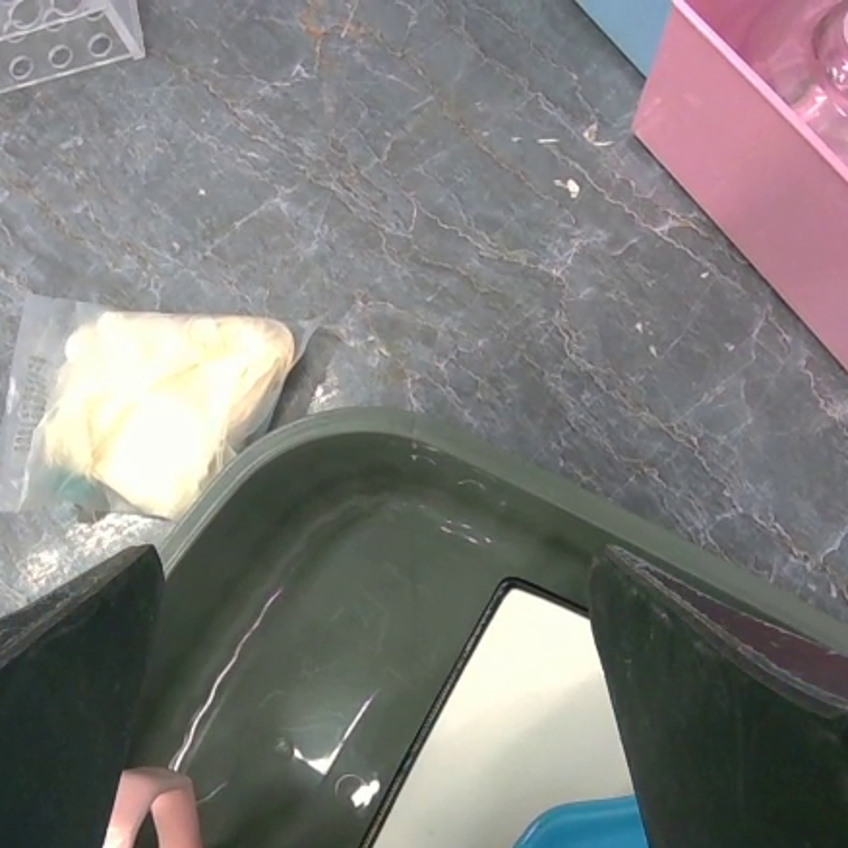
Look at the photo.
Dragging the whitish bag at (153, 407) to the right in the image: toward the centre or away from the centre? toward the centre
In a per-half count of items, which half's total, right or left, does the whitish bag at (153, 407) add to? left
